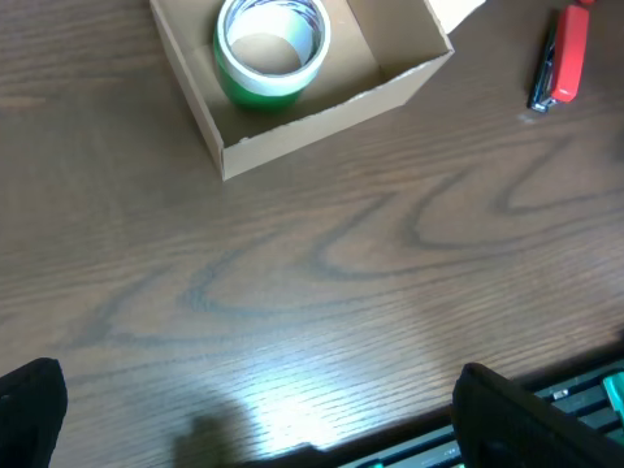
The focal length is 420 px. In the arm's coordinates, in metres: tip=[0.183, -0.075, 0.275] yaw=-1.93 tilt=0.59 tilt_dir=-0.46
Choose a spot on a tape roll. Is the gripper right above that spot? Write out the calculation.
Tape roll: pixel (293, 20)
Spot straight below the gripper: (233, 314)
Offset right in the picture ~ 0.047 m
Offset up in the picture ~ 0.253 m
Picture right, in the arm's axes = (cos(yaw), sin(yaw)) = (cos(-1.93), sin(-1.93)) = (-0.352, -0.936)
Picture up, in the arm's axes = (-sin(yaw), cos(yaw)) = (0.936, -0.352)
Move = offset right * picture right + offset up * picture up = 0.047 * (-0.352, -0.936) + 0.253 * (0.936, -0.352) = (0.220, -0.133) m
Goal = tip + move = (0.183, -0.075) + (0.220, -0.133) = (0.403, -0.208) m
Distance to move = sqrt(0.220**2 + (-0.133)**2) = 0.257 m
Lined up (within 0.02 m)? 0.257 >= 0.02, so no
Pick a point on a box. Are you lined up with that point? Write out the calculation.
Box: pixel (390, 50)
Spot straight below the gripper: (233, 314)
Offset right in the picture ~ 0.140 m
Offset up in the picture ~ 0.239 m
Picture right, in the arm's axes = (cos(yaw), sin(yaw)) = (cos(-1.93), sin(-1.93)) = (-0.352, -0.936)
Picture up, in the arm's axes = (-sin(yaw), cos(yaw)) = (0.936, -0.352)
Move = offset right * picture right + offset up * picture up = 0.140 * (-0.352, -0.936) + 0.239 * (0.936, -0.352) = (0.174, -0.215) m
Goal = tip + move = (0.183, -0.075) + (0.174, -0.215) = (0.357, -0.290) m
Distance to move = sqrt(0.174**2 + (-0.215)**2) = 0.277 m
Lined up (within 0.02 m)? 0.277 >= 0.02, so no
